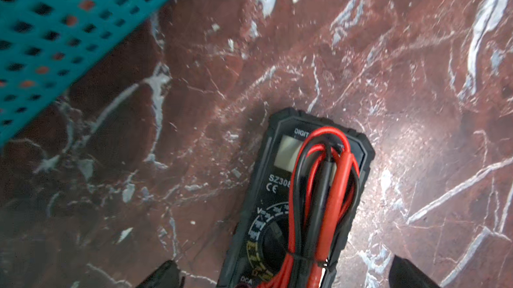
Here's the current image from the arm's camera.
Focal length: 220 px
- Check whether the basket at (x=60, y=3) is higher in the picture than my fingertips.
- Yes.
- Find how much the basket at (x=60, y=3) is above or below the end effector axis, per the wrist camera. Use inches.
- You need 3.8 inches up.
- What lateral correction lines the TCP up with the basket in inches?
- Roughly 3.7 inches to the left.
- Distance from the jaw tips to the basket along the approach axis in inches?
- 1.8 inches forward.
